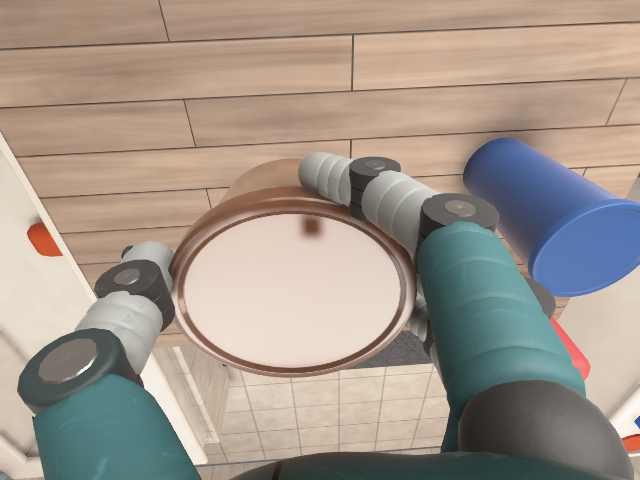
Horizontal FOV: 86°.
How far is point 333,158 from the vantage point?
11.4cm

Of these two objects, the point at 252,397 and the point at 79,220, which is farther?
the point at 252,397

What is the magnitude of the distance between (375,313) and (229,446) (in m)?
3.538

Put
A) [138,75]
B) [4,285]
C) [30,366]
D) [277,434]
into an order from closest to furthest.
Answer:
1. [30,366]
2. [138,75]
3. [4,285]
4. [277,434]

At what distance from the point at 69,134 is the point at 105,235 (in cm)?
15.4

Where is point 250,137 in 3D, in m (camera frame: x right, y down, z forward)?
(-0.090, -0.133, 0.445)

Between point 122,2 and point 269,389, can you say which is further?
point 269,389

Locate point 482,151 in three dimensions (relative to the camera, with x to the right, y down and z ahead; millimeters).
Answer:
(218, -119, 462)

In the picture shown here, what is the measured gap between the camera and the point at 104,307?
0.104 meters

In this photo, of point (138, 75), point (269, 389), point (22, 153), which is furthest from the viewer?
point (269, 389)

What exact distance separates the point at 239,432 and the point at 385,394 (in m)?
1.297

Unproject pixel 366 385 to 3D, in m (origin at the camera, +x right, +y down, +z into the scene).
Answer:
(0.357, 1.116, 2.633)

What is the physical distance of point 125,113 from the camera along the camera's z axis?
0.419 m

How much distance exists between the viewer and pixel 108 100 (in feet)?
1.343

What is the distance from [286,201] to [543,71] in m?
0.460

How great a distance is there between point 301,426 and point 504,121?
3.070 m

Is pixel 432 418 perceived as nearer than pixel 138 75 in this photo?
No

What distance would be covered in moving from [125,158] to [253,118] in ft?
0.588

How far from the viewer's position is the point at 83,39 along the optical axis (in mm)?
372

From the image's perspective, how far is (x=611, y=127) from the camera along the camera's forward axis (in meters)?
0.467

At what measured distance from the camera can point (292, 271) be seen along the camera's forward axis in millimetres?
135

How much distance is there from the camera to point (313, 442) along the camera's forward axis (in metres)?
3.125

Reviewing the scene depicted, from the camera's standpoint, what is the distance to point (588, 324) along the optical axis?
4.919ft
